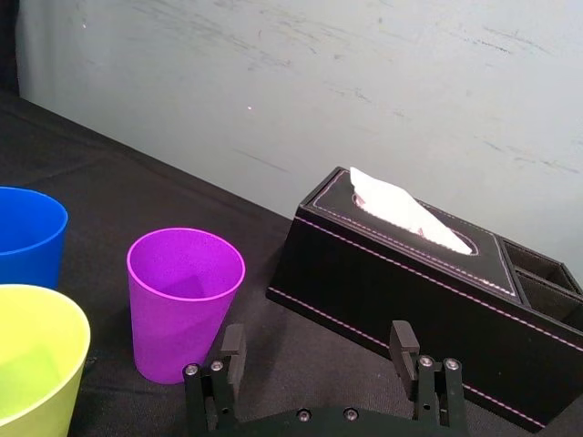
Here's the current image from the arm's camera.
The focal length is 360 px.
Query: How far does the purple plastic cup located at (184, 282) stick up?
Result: 8.2 centimetres
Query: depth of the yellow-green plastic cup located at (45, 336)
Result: 15.9 centimetres
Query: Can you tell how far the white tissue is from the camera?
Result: 30.4 centimetres
